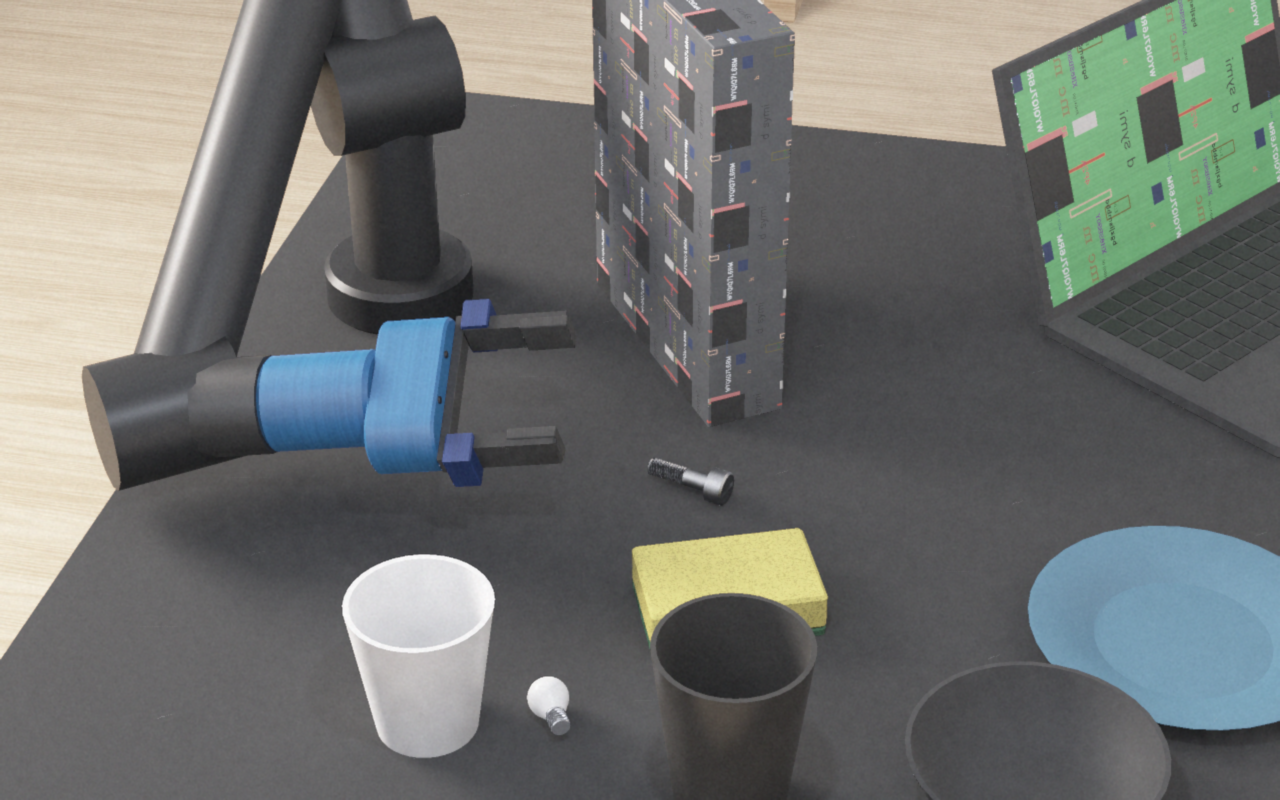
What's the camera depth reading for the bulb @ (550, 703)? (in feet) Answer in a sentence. From the viewpoint of this photo, the bulb @ (550, 703) is 4.3 feet away.
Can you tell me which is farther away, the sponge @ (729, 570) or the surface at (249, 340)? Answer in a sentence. Between the sponge @ (729, 570) and the surface at (249, 340), the object deeper in the scene is the surface at (249, 340).
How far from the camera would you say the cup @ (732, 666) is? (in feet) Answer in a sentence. By my estimate, the cup @ (732, 666) is 4.2 feet from the camera.
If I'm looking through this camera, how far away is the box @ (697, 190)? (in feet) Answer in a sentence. In camera coordinates, the box @ (697, 190) has a depth of 4.9 feet.
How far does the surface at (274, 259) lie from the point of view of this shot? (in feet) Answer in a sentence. The camera's distance to the surface at (274, 259) comes out to 5.8 feet.
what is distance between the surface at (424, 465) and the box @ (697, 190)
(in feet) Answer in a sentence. The distance of the surface at (424, 465) from the box @ (697, 190) is about 0.8 feet.
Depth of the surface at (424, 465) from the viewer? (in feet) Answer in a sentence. From the viewpoint of this photo, the surface at (424, 465) is 4.7 feet away.
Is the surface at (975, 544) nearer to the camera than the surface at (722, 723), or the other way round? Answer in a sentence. Of the surface at (722, 723) and the surface at (975, 544), the lower depth value goes to the surface at (722, 723).
